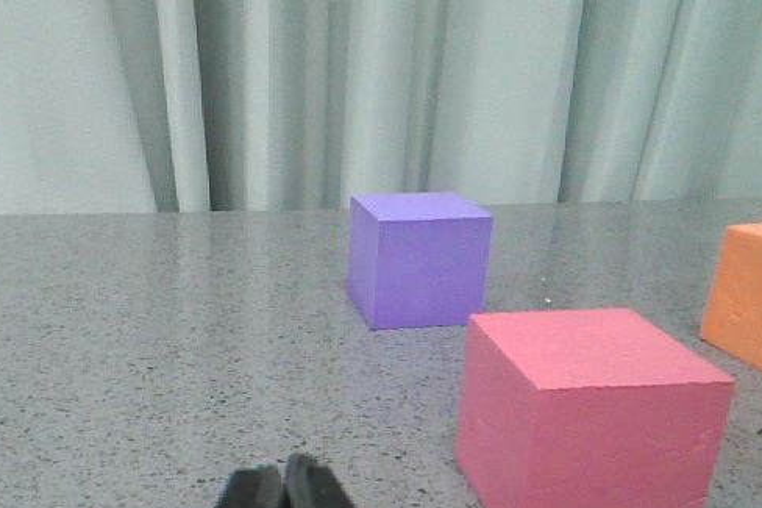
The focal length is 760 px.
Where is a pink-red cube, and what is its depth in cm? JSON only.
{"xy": [591, 430], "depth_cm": 22.4}
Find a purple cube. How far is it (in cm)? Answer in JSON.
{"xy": [419, 260], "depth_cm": 39.5}
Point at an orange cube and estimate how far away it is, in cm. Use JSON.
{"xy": [747, 296], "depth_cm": 36.8}
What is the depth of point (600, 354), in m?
0.239
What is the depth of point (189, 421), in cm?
31.6
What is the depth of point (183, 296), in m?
0.453
